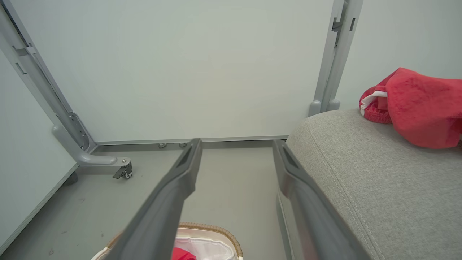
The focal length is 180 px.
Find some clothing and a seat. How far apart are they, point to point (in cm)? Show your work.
Clothing: pixel (418, 106), depth ≈ 23.5 cm
Seat: pixel (361, 169), depth ≈ 25.2 cm
Difference across the image ≈ 11.7 cm
Depth difference = 25.2 - 23.5 = 1.7 cm
Total distance = √(difference across the image² + depth difference²) = √(11.7² + 1.7²) = 11.8 cm
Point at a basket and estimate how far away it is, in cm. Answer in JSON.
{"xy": [216, 229], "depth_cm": 38.5}
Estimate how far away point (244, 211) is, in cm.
57.0
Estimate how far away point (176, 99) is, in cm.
66.9
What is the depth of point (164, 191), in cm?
7.4
